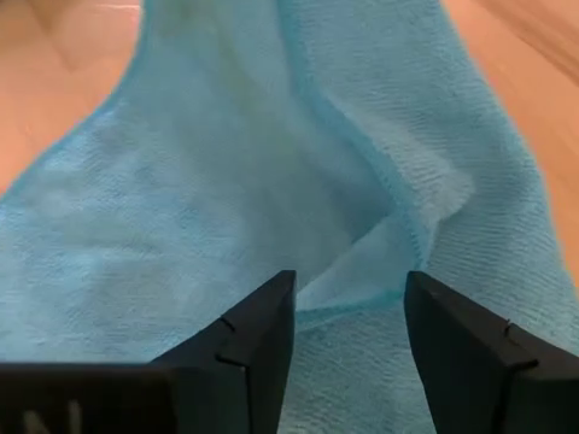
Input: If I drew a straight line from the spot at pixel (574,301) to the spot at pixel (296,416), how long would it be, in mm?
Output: roughly 104 millimetres
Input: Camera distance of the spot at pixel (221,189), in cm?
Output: Roughly 15.7 centimetres from the viewpoint.
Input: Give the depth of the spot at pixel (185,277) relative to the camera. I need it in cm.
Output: About 14.5 centimetres.
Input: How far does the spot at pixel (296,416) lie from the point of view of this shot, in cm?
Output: 12.2 centimetres.
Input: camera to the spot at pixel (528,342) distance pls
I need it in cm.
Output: It's about 6.2 centimetres away.
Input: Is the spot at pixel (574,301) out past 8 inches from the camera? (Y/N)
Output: N
